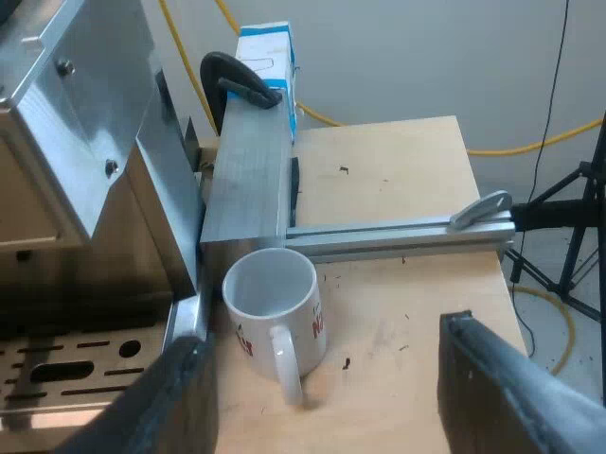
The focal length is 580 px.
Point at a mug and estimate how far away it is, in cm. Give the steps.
Pixel: (275, 304)
Opposite edges: (263, 248), (290, 404)
Size in pixels = √((290 - 263)² + (404 - 248)²) = 158 px
Actual size ≈ 13.7 cm
Distance from the camera = focal length × actual size / size in pixels = 580 × 13.7 / 158 = 50.3 cm
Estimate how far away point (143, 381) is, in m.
0.098
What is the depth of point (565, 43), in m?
1.253
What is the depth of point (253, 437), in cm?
49.5
